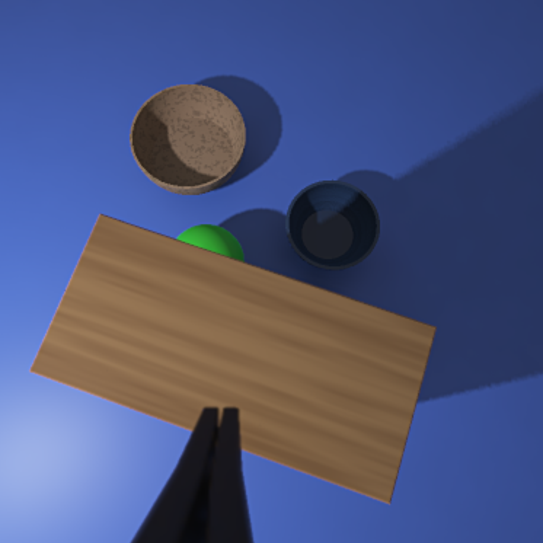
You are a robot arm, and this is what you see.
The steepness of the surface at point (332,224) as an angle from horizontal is 0°.
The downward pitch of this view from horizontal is 75°.
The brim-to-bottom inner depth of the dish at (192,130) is 34 mm.
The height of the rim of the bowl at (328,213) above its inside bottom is 28 mm.
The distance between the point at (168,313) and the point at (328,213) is 278 mm.
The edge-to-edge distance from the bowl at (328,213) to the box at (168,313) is 66 mm.
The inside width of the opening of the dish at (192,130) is 104 mm.
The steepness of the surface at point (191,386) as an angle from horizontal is 0°.
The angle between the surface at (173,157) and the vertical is 90°.
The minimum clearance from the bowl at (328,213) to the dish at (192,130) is 62 mm.
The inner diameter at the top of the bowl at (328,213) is 79 mm.
